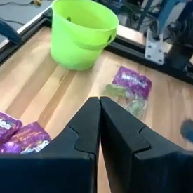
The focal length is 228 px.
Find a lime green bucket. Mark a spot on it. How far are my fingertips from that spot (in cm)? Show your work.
Where the fingertips would meet: pixel (101, 108), depth ≈ 11.0 cm
Lime green bucket: pixel (82, 32), depth ≈ 43.2 cm
Ahead = object depth - fingertip depth = 43.2 - 11.0 = 32.2 cm
Right of the fingertips ≈ -0.5 cm
Down from the fingertips ≈ -8.7 cm
Straight-line distance = √(ahead² + right² + down²) = √(32.2² + (-0.5)² + (-8.7)²) = 33.4 cm
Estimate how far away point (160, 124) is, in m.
0.444
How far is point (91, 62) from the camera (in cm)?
50.5
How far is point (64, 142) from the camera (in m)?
0.063
